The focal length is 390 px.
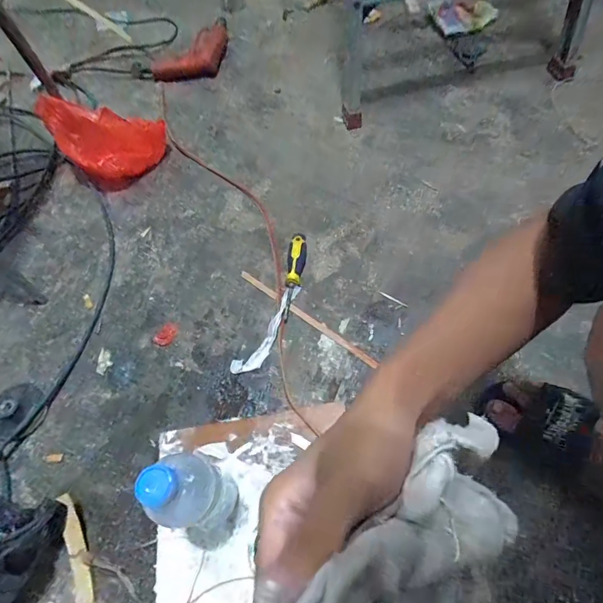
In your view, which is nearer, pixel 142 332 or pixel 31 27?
pixel 142 332

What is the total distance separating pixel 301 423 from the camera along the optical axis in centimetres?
57.0

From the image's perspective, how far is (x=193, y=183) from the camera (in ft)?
2.726

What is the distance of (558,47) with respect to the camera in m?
1.387

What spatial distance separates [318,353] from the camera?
2.051ft

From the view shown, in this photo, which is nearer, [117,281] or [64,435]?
[64,435]

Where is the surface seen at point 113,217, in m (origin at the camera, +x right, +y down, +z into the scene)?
(-0.385, -0.173, 0.808)

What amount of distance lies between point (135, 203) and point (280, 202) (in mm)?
305

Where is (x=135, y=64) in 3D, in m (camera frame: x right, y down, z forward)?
(-0.446, -0.639, 1.064)

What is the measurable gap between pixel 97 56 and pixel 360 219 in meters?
0.921

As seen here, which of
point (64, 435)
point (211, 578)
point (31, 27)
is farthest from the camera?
point (31, 27)

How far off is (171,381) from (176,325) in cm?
9.6

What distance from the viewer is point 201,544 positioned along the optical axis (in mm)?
504

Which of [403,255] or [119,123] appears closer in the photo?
[403,255]

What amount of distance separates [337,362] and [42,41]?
1.272m

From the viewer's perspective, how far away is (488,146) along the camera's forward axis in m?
0.818

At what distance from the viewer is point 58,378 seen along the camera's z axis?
63.2 centimetres

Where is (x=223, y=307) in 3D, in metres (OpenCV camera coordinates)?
(-0.133, 0.010, 0.679)

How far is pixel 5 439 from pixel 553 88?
1371 mm

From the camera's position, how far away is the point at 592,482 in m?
0.483

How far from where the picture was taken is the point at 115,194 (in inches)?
32.88

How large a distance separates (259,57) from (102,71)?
16.37 inches

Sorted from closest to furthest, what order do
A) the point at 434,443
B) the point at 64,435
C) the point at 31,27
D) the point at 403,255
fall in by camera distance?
the point at 434,443 → the point at 64,435 → the point at 403,255 → the point at 31,27
